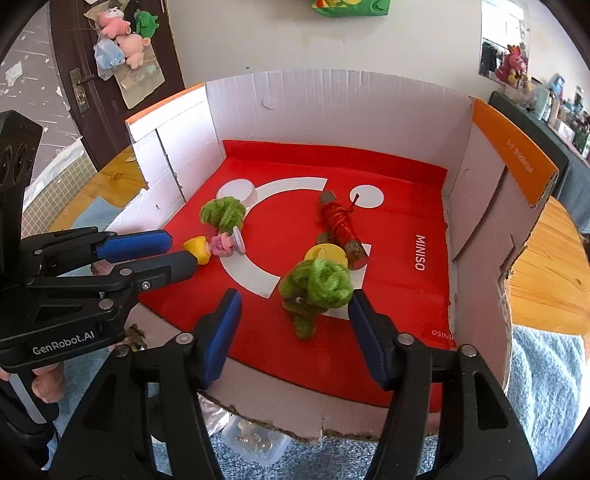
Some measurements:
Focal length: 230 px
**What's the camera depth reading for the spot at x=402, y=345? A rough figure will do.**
Around 7 centimetres.

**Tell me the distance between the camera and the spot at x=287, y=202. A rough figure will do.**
That's 21 centimetres.

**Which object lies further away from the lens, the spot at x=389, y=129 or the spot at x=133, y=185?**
That's the spot at x=133, y=185.

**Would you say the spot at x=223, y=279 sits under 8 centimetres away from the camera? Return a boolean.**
False

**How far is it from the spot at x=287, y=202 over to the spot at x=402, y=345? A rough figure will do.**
roughly 16 centimetres

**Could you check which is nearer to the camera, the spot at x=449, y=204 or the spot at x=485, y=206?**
The spot at x=485, y=206 sits closer.

